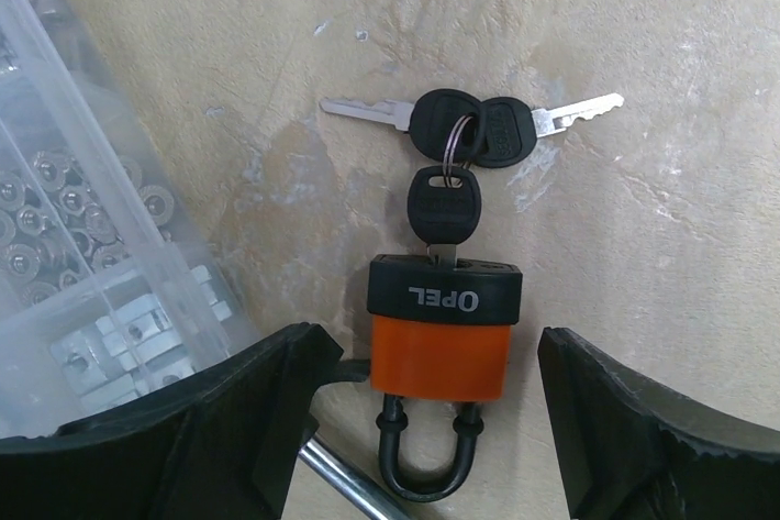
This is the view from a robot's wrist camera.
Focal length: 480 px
<question>If the picture were flipped upside down, would the black-headed key seen at (443,208) be below the metal rod seen at (338,482)?</question>
<answer>yes</answer>
<question>Were the photo printed and hung upside down on a wall, which of the black-headed key seen at (443,208) or the metal rod seen at (338,482) would be seen nearer the ceiling?</question>
<answer>the metal rod</answer>
